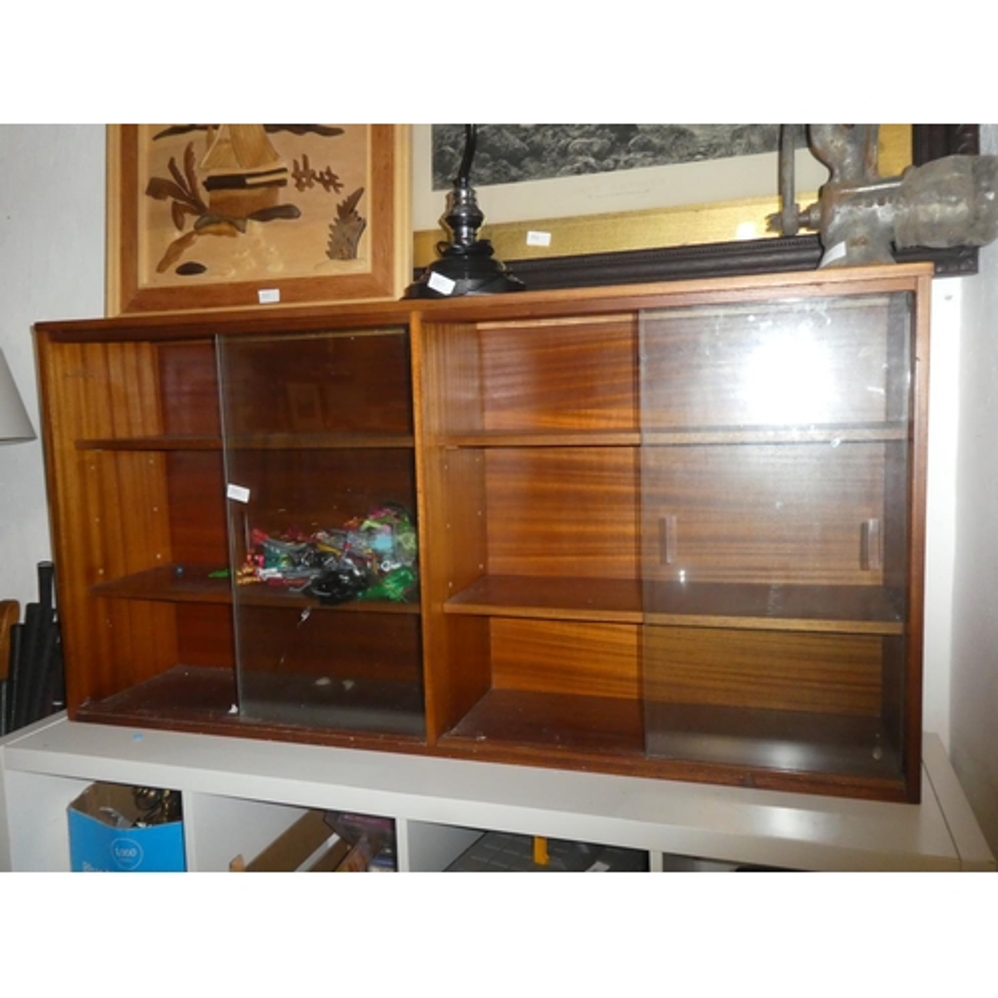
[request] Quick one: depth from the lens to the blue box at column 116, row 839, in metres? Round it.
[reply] Estimated at 1.5 meters.
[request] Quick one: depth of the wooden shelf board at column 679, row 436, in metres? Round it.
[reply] Estimated at 1.3 meters.
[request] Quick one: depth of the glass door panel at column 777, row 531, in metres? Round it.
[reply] Estimated at 1.4 meters.
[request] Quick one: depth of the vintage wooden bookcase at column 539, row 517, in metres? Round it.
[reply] Estimated at 1.6 meters.
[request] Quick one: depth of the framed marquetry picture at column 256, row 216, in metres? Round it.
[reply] Estimated at 1.5 meters.
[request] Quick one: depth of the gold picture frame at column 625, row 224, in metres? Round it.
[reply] Estimated at 1.5 meters.
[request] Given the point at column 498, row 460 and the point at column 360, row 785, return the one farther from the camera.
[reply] The more distant is the point at column 498, row 460.
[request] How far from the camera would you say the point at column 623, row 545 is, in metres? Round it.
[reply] About 1.5 meters from the camera.
